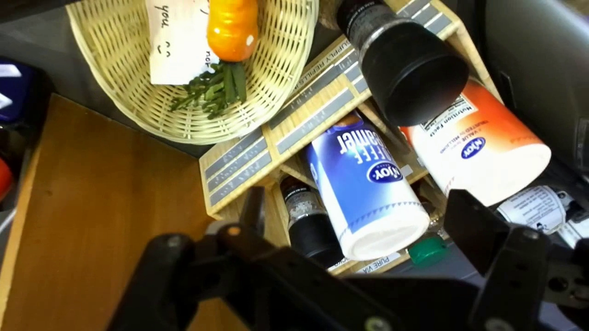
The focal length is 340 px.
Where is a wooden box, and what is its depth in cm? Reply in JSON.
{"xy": [318, 101], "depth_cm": 32.7}
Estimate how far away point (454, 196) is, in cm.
15.3
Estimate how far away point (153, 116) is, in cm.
29.9
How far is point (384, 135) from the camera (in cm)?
36.3
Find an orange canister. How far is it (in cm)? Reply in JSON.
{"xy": [487, 147], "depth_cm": 23.6}
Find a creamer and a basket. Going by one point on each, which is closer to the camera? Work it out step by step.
Creamer: pixel (368, 188), depth ≈ 27.6 cm
Basket: pixel (281, 92), depth ≈ 31.3 cm
Compare the depths: 27.6 < 31.3
Answer: creamer
